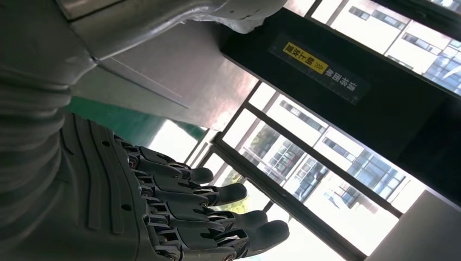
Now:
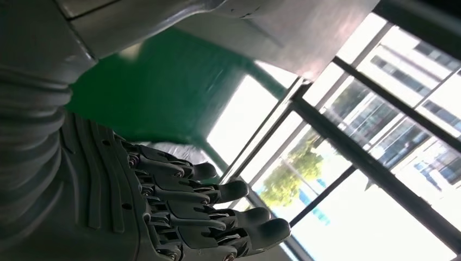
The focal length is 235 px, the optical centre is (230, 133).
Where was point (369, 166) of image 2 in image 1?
[284, 200]
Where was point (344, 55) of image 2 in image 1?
[256, 102]
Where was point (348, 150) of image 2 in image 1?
[265, 187]
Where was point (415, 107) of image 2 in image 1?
[313, 146]
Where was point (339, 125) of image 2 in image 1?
[258, 164]
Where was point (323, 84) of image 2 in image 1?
[240, 127]
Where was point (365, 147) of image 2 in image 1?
[281, 182]
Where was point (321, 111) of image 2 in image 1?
[241, 151]
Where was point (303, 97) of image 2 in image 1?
[223, 139]
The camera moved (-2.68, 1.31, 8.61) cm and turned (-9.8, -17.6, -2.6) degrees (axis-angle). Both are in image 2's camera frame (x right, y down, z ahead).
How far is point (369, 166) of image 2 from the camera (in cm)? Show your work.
Same point in image 1: (284, 200)
Lens distortion: small
Without the rotation = (284, 200) rotated by (9.8, 17.6, 2.6) degrees = (362, 168)
Disparity in x = 362 - 369 = -7 px, too small to triangulate
Depth ≈ 205.3 cm
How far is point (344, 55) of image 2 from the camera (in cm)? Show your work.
Same point in image 1: (256, 102)
Lens distortion: small
Without the rotation = (256, 102) rotated by (9.8, 17.6, 2.6) degrees = (340, 58)
Disparity in x = 340 - 344 = -4 px, too small to triangulate
Depth ≈ 213.6 cm
